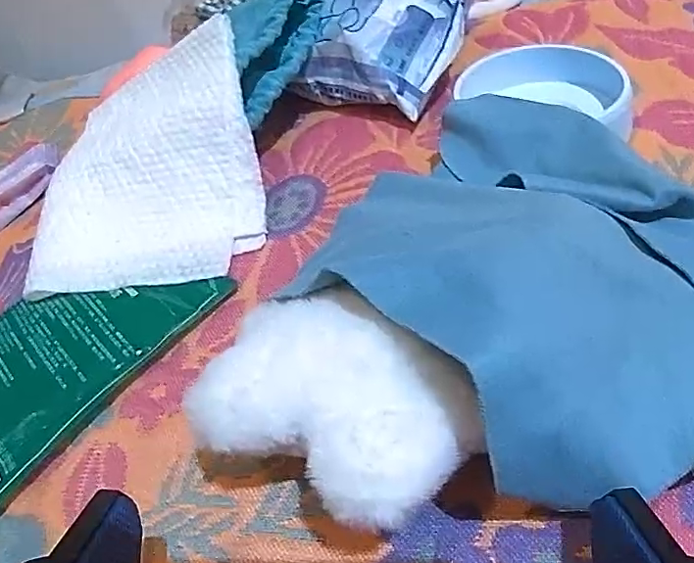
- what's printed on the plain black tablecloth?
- the cloth isn't plain black, it's orange with a colourful flower and leaf pattern.
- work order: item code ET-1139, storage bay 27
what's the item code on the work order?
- the item code is ET-1139.
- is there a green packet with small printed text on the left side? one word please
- yes
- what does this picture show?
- a fluffy white thing pokes out from under a blue-grey cloth on a floral-patterned surface, with a white textured cloth, some packets and a round white dish around it.
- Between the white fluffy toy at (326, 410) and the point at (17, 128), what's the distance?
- 38.7 centimetres.
